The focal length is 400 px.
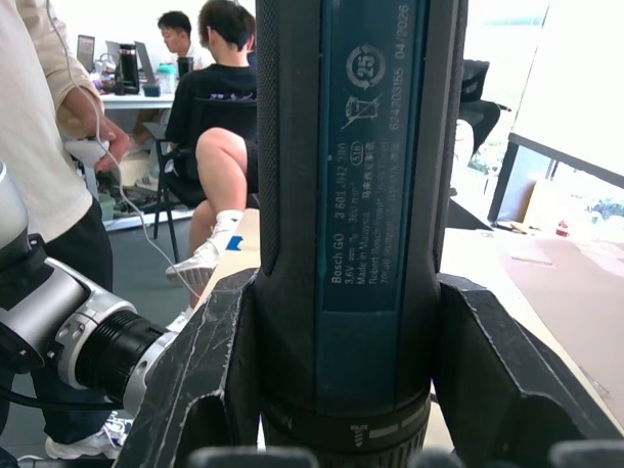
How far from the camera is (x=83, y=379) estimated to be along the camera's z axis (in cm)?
25.6

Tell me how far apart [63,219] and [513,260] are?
30.87 inches

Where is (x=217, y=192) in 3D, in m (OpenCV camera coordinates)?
(-0.287, -0.126, 1.225)

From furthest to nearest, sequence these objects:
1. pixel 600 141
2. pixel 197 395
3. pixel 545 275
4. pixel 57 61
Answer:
pixel 600 141, pixel 57 61, pixel 545 275, pixel 197 395

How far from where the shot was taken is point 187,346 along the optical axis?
0.211ft

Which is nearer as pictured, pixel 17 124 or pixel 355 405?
pixel 355 405

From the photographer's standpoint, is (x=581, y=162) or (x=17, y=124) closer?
(x=17, y=124)

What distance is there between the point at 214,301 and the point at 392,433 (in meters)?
0.04

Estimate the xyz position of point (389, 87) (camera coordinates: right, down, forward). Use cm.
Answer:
(1.2, -2.2, 6.1)

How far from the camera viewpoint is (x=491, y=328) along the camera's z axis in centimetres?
6.5

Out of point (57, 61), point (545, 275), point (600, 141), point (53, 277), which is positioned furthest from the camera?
point (600, 141)

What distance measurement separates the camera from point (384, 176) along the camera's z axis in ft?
0.21

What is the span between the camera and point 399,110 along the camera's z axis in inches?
2.42

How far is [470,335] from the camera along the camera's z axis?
0.07 m

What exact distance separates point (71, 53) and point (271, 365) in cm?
88.3

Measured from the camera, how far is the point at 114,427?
3.339 feet

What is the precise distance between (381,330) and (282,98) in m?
0.04

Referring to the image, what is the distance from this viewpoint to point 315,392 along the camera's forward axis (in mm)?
74

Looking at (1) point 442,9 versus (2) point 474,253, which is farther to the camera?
(2) point 474,253

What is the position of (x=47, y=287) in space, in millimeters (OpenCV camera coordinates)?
(-173, 35, 261)

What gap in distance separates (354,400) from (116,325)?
236 mm

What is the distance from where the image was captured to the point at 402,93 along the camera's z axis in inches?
2.40
